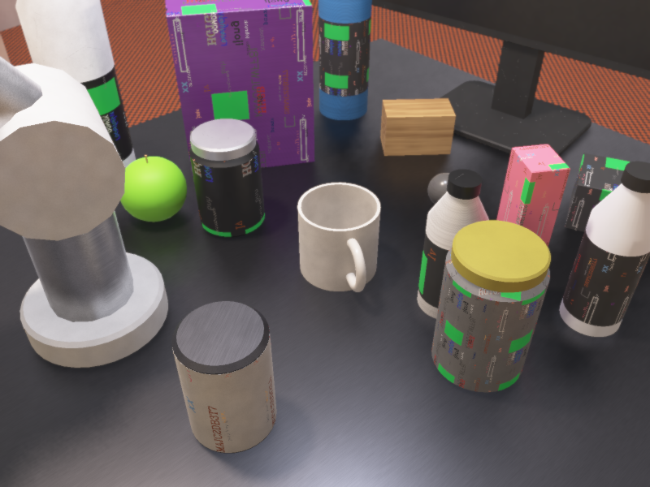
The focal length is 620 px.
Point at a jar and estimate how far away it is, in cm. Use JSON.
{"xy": [227, 177], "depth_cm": 67.9}
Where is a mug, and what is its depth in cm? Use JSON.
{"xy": [339, 245], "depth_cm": 62.6}
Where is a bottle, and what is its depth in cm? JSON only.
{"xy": [610, 256], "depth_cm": 55.5}
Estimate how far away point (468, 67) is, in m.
3.217
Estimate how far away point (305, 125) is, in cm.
83.0
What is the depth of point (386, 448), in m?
0.520
